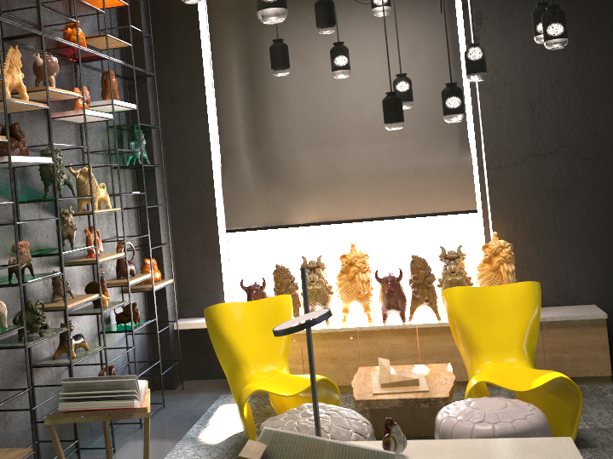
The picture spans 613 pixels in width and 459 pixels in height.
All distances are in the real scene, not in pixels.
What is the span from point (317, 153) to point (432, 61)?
125 centimetres

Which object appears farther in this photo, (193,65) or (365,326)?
(193,65)

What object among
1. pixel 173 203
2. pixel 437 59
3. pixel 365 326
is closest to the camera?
pixel 365 326

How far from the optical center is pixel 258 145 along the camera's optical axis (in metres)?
6.62

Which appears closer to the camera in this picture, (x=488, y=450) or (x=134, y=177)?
(x=488, y=450)

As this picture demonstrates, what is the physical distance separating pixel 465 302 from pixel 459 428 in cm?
125

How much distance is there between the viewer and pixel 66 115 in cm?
499

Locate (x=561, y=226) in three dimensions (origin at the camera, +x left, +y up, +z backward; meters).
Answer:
(-2.01, 0.03, -6.10)

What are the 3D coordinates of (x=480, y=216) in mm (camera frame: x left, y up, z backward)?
(-1499, 117, -6633)

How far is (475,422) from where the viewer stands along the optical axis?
4048mm

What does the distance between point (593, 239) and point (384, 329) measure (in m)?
1.79

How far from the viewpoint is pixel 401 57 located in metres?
6.40

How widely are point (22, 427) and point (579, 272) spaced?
4241 millimetres

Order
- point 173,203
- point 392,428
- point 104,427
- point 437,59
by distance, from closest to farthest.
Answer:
point 392,428 < point 104,427 < point 437,59 < point 173,203

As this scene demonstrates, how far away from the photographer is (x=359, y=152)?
651 centimetres

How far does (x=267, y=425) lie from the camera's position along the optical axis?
88.7 inches

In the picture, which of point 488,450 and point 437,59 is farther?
point 437,59

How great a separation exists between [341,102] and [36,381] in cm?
339

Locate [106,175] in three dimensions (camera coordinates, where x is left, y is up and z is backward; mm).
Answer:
(1588, 424, -5884)

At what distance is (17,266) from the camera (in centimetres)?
401

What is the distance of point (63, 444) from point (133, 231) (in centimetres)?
199

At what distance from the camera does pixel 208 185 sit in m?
6.73

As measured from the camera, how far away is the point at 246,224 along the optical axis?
6.71 metres
